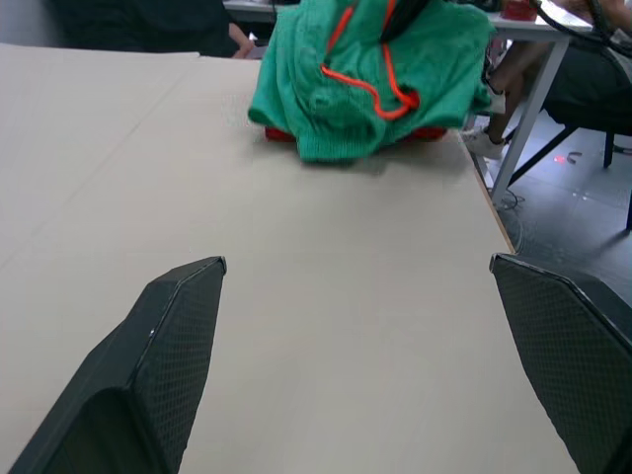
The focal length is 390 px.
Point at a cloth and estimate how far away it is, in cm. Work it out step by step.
Position in the image: (115, 25)
Opposite edges: (61, 28), (227, 28)
Size in pixels = 227 − 61 = 166 px
Actual size ≈ 40.1 cm
Depth = focal length × actual size / size in pixels = 390 × 40.1 / 166 = 94.2 cm
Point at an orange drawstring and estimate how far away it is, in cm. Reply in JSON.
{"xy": [411, 101], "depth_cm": 37.3}
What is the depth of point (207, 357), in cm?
8.5
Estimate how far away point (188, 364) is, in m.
0.072
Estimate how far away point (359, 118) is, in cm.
37.7
